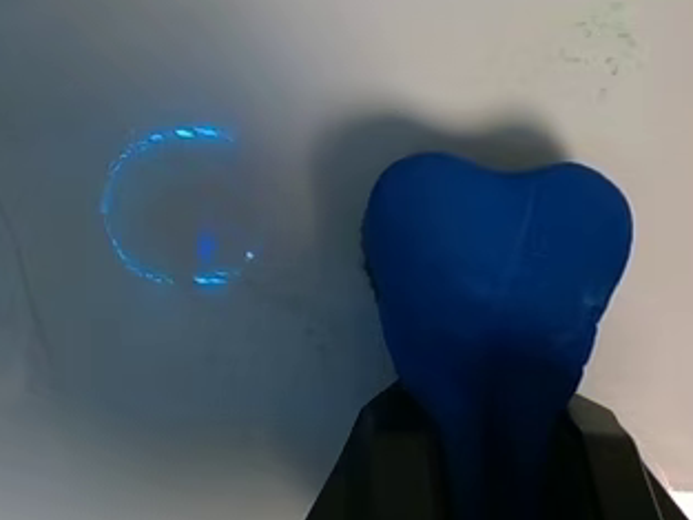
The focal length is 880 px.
Seen from the camera, point <235, 330> lies at a depth of 143 millimetres.
The depth at the blue eraser at <494, 282> is 117 millimetres.
Measured point to point, point <158, 18> and point <114, 36> are 7 millimetres apart.
Relative to the camera, point <348, 231> sits at a depth of 144 millimetres.
